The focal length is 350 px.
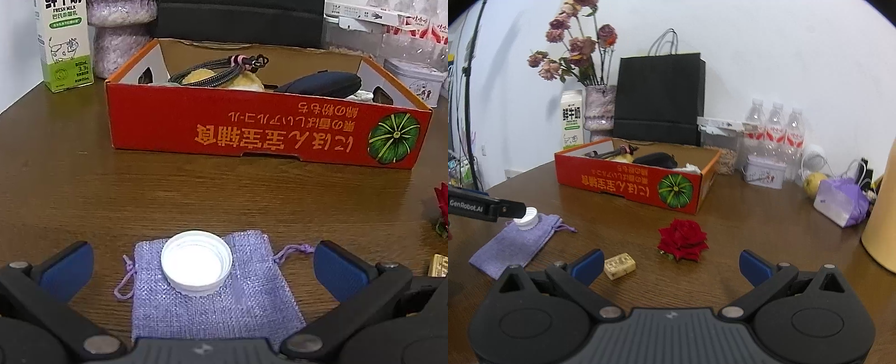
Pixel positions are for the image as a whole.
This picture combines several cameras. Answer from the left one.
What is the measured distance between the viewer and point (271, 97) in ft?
0.983

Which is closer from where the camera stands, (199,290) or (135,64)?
(199,290)

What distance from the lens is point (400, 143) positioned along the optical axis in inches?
12.65

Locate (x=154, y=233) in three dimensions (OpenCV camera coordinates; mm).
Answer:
(-50, 38, 245)

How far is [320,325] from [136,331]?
0.134m

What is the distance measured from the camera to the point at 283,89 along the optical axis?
1.359 ft

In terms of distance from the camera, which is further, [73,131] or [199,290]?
[73,131]

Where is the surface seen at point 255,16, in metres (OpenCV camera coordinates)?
(0.051, -0.247, 0.475)

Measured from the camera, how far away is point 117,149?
34.3 centimetres

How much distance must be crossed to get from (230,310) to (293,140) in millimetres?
188

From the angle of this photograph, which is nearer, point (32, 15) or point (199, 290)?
point (199, 290)

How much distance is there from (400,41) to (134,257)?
0.597m

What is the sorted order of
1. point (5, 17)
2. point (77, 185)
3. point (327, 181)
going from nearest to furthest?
point (77, 185) < point (327, 181) < point (5, 17)

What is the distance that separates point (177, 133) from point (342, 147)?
0.536 ft

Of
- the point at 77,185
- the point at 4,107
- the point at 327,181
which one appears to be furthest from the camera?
the point at 4,107

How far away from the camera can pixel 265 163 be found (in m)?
0.335

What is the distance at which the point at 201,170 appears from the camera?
1.050 feet

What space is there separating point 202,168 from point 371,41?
0.383 meters

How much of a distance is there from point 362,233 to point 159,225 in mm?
159

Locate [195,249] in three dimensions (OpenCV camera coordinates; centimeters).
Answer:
(-1.7, 4.0, 20.2)

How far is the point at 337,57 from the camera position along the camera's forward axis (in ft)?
1.603

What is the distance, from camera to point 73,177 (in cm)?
29.7

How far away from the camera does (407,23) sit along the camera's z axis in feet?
1.457
